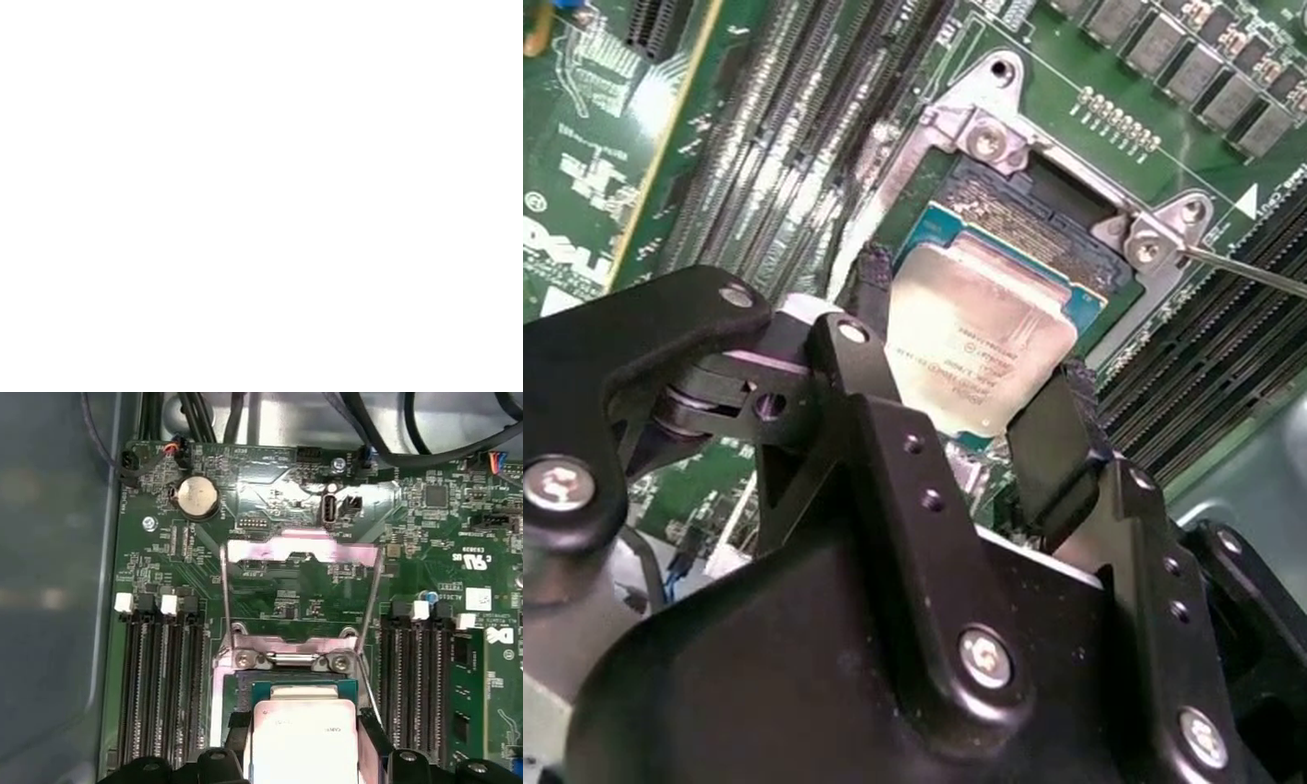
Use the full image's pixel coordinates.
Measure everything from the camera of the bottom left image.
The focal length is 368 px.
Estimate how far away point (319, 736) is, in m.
0.148
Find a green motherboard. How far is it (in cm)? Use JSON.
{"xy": [295, 595], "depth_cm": 18.3}
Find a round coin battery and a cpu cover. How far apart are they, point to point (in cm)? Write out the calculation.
Round coin battery: pixel (194, 495), depth: about 18.0 cm
Cpu cover: pixel (304, 550), depth: about 18.5 cm
Offset across the image: about 6.1 cm
Depth offset = 18.5 - 18.0 = 0.5 cm
Total distance = sqrt(offset across the image^2 + depth offset^2) = sqrt(6.1^2 + 0.5^2) = 6.1 cm
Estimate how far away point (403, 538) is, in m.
0.188
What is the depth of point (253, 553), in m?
0.184
